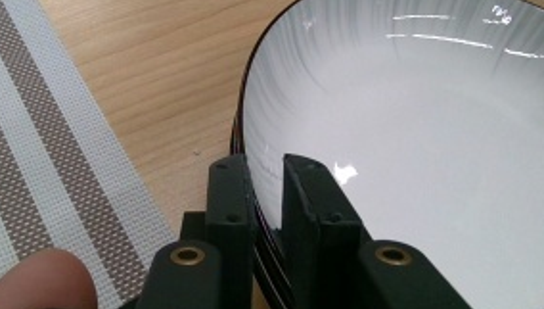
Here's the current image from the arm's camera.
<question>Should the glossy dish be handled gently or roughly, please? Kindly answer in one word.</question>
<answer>Gently</answer>
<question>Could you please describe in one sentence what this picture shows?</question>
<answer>A black two-fingered gripper is positioned at the rim of a stack of white dishes with dark edges on a wooden surface, with a striped woven mat and a fingertip at the left.</answer>
<question>Length of the straight line joining the plate located at (443, 158) and the spot at pixel (431, 83)? Round it. Write numbers in words.</question>
<answer>four centimetres</answer>
<question>Looking at this photo, is the spot at pixel (271, 285) farther from the camera than the spot at pixel (416, 198)?</question>
<answer>no</answer>
